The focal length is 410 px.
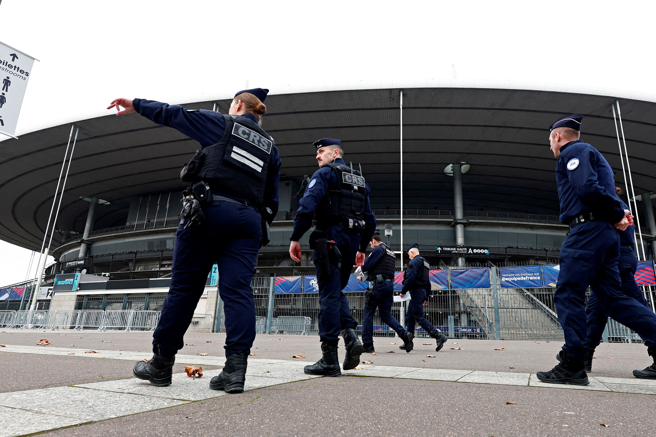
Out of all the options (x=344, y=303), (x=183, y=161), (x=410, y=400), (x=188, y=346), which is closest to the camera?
(x=410, y=400)

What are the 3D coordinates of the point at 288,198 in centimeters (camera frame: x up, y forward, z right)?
(156, 3213, -297)

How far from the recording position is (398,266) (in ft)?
74.5

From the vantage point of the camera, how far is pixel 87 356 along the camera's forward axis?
4.33m

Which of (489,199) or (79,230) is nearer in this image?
(489,199)

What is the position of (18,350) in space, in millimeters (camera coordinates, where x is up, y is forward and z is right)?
(-1532, 5030, -3555)

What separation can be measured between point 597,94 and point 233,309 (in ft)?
77.2

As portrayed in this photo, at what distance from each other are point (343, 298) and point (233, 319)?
115 centimetres

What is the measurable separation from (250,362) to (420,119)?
22.3m

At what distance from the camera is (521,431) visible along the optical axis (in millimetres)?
1443

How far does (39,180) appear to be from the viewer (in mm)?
33516

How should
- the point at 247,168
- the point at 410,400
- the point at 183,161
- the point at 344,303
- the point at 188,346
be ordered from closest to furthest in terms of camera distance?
the point at 410,400, the point at 247,168, the point at 344,303, the point at 188,346, the point at 183,161

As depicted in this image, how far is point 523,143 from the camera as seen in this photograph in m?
25.3

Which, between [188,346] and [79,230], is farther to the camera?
[79,230]

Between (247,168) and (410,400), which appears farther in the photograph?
(247,168)

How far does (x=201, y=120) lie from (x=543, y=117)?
24.0m

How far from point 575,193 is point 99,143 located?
30.5m

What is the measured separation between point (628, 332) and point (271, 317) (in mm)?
11021

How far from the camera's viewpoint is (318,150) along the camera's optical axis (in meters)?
3.84

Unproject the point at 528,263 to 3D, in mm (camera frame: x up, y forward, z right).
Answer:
(-3324, 28671, 14745)

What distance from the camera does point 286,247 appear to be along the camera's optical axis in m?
30.0

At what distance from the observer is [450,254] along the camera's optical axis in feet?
90.2

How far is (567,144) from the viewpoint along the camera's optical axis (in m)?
3.14
